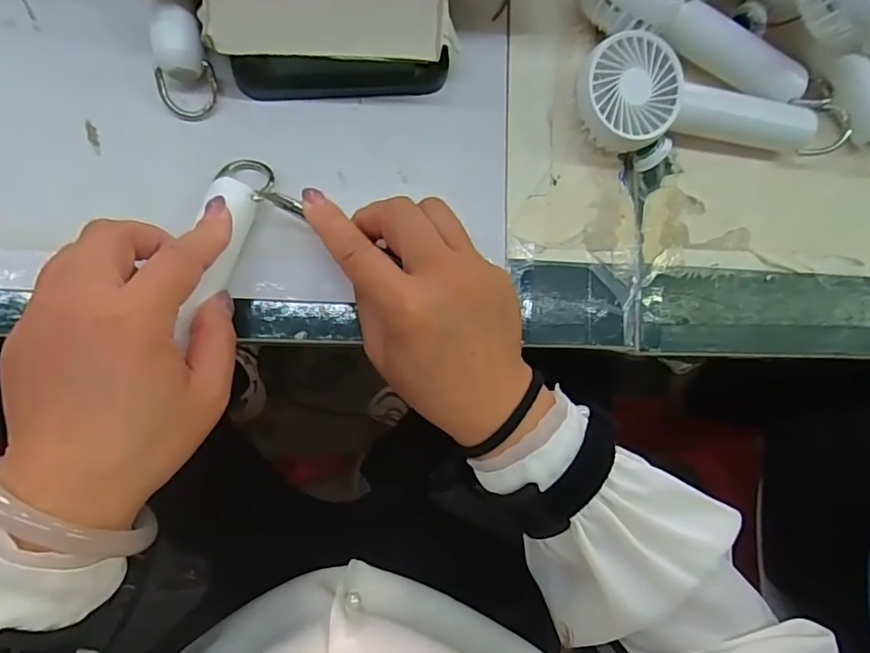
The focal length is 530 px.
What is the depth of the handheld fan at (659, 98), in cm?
30.8
